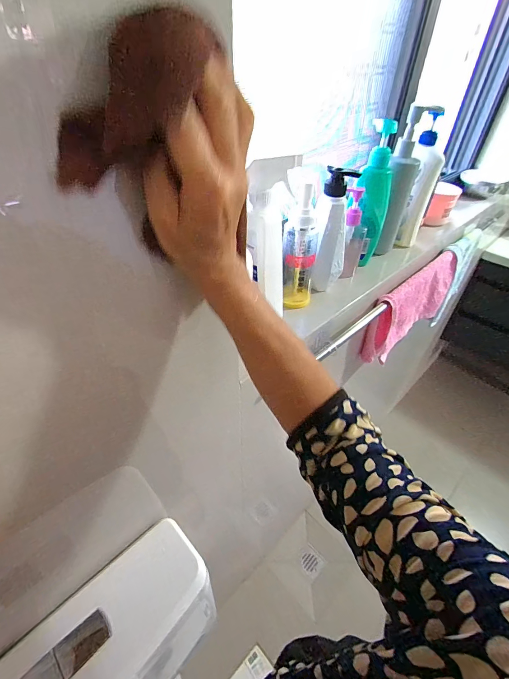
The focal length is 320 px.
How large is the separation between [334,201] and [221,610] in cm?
140.6

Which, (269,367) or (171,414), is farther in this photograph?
(171,414)

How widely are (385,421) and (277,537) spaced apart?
922 mm

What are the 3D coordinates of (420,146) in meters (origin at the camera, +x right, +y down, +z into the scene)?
(0.334, -0.387, 0.652)

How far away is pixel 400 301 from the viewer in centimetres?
68.4

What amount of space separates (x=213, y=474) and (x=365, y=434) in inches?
44.96

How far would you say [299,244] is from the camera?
502 mm

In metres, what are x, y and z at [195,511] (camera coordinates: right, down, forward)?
(-0.234, 0.683, 1.291)

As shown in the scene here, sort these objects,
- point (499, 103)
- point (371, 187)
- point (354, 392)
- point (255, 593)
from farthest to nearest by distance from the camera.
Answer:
1. point (354, 392)
2. point (255, 593)
3. point (499, 103)
4. point (371, 187)

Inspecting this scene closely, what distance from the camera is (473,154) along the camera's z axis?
3.365ft

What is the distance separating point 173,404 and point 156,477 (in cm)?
29.3

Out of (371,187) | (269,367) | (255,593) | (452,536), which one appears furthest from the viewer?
(255,593)

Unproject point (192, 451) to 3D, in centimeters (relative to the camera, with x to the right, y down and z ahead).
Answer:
(-25.1, 45.7, 132.1)

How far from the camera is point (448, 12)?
1.030 meters

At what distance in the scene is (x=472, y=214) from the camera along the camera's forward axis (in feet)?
3.209

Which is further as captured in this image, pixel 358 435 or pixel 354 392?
pixel 354 392

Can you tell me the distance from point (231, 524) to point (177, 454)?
13.53 inches

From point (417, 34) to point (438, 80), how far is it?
68.8cm

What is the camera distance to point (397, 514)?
0.235 meters

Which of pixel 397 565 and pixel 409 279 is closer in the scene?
pixel 397 565

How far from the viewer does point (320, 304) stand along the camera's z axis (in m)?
0.638

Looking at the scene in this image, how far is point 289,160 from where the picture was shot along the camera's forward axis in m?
0.393

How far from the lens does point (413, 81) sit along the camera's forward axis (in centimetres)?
61.2
